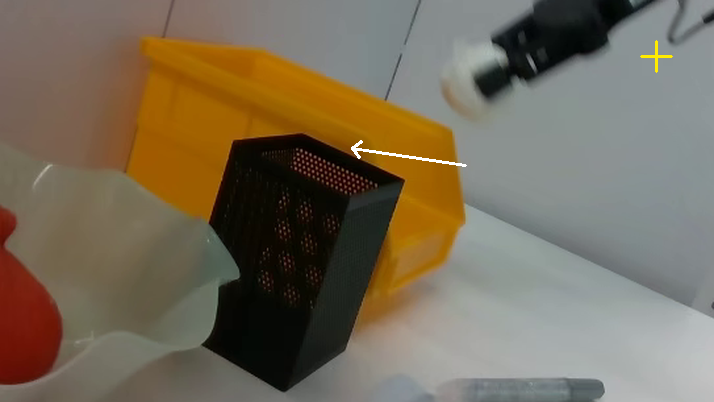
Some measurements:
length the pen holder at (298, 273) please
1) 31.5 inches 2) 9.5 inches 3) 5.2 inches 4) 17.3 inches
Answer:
3
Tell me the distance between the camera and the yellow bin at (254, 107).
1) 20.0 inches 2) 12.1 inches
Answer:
1
